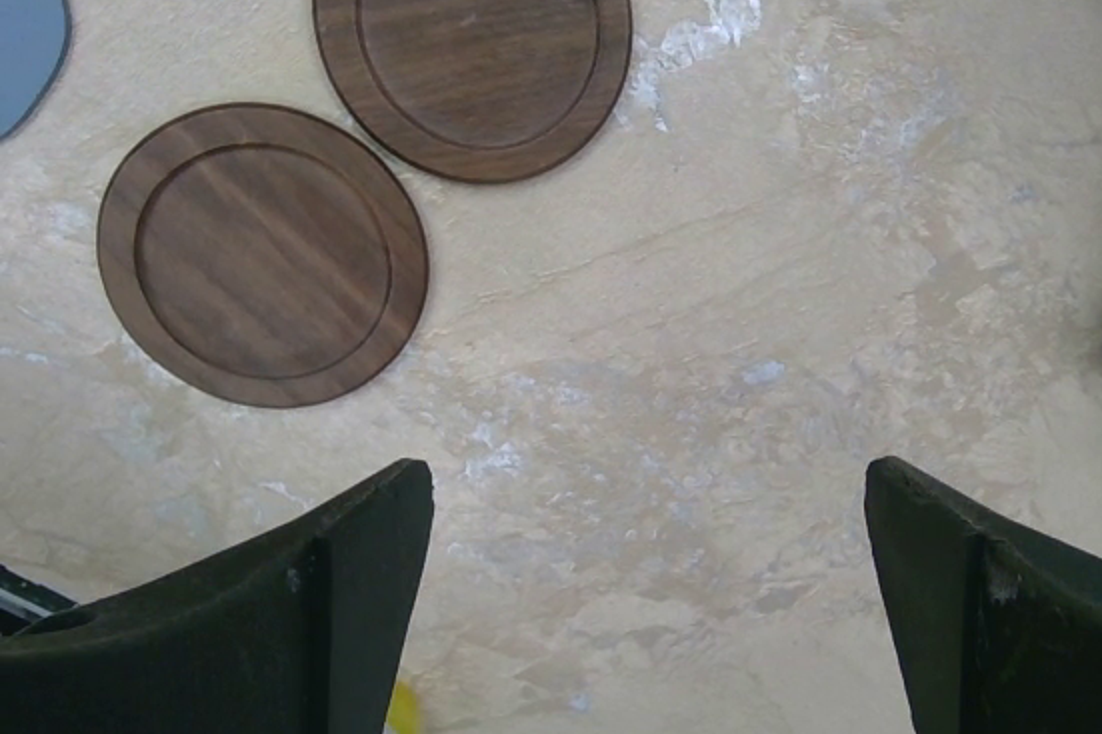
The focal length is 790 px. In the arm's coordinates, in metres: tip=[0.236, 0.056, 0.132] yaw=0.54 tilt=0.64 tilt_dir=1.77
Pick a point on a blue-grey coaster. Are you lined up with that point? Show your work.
Blue-grey coaster: at (37, 9)
Where the gripper would land if lowered straight down: (559, 332)
Error right in the image ≈ -0.134 m
Error up in the image ≈ 0.095 m
Image right, in the arm's axes = (cos(yaw), sin(yaw)) = (cos(0.54), sin(0.54)) = (0.858, 0.514)
Image up, in the arm's axes = (-sin(yaw), cos(yaw)) = (-0.514, 0.858)
Move = error right * image right + error up * image up = -0.134 * (0.858, 0.514) + 0.095 * (-0.514, 0.858) = (-0.164, 0.013) m
New position = tip + move = (0.236, 0.056) + (-0.164, 0.013) = (0.072, 0.069) m
Distance to move = sqrt((-0.164)^2 + 0.013^2) = 0.165 m
Lined up (within 0.02 m)? 0.165 >= 0.02, so no
